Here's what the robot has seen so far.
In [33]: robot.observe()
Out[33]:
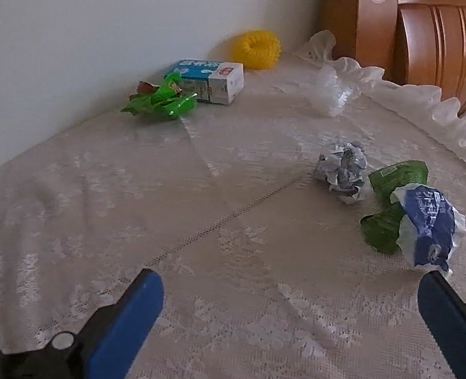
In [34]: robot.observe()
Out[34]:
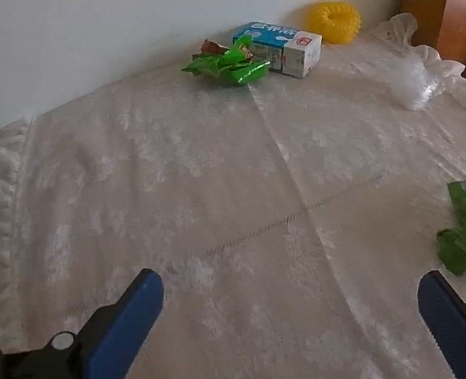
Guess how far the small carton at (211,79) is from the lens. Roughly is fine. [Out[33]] Around 422 millimeters
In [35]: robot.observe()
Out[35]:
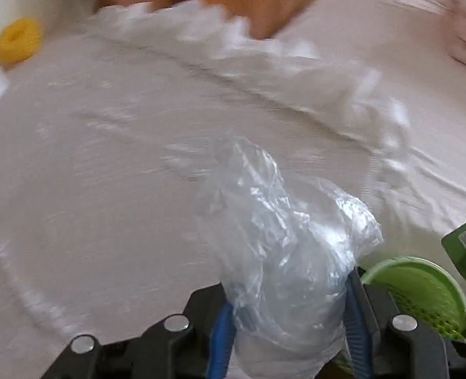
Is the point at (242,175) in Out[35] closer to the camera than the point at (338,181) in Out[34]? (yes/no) Yes
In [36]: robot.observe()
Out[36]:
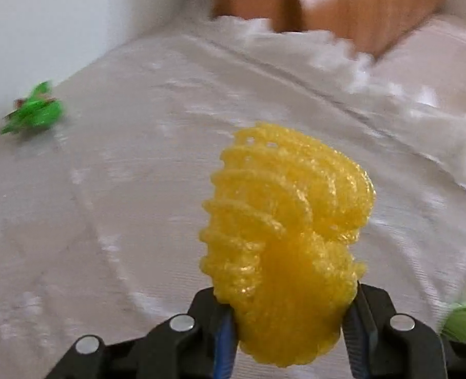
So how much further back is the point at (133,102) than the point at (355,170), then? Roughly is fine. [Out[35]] Around 51 millimeters
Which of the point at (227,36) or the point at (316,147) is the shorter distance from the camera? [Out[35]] The point at (316,147)
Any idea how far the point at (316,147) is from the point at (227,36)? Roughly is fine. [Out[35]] Around 177 millimeters
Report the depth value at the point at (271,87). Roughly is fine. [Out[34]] Around 372 millimeters
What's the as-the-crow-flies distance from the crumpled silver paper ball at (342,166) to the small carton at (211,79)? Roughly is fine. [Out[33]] Around 233 millimeters
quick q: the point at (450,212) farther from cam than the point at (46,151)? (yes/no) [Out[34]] No
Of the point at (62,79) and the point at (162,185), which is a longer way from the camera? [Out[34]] The point at (62,79)
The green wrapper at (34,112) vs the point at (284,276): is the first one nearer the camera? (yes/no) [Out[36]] No
